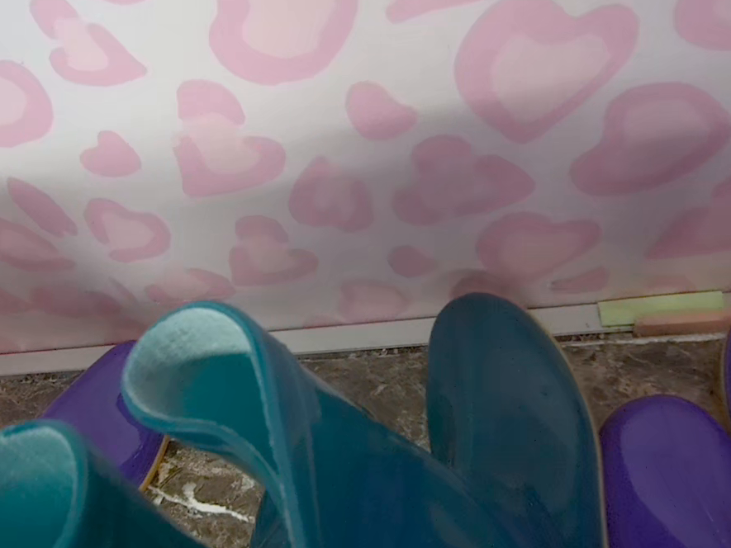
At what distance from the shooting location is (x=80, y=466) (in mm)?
115

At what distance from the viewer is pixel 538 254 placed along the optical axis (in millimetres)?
377

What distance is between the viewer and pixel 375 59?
10.32 inches

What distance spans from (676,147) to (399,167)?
0.456 feet

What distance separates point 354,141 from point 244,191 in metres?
0.076

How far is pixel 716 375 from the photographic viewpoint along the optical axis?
363 mm

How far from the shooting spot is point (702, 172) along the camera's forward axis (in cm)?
31.8

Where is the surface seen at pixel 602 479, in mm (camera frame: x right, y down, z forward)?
(120, 99, 292)

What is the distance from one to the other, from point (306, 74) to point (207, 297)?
0.214 meters

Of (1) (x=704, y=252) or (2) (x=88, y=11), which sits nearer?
(2) (x=88, y=11)

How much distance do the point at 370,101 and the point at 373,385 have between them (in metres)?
0.198

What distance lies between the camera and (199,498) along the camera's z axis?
38.7cm

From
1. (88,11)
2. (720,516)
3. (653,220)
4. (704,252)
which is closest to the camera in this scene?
(88,11)

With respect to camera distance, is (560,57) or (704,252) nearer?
(560,57)

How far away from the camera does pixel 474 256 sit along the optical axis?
1.247 ft

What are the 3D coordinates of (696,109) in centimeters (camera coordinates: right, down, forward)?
(15.5, -7.1, 28.5)

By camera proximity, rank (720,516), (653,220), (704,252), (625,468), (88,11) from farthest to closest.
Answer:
(704,252), (653,220), (625,468), (720,516), (88,11)

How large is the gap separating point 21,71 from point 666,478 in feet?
1.235

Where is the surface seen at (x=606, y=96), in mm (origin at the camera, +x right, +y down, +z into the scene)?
(111, -77, 279)

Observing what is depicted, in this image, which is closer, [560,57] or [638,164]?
[560,57]

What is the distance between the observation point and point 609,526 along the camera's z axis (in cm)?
30.4

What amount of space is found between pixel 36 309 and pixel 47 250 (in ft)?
0.310

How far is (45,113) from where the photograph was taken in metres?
0.285
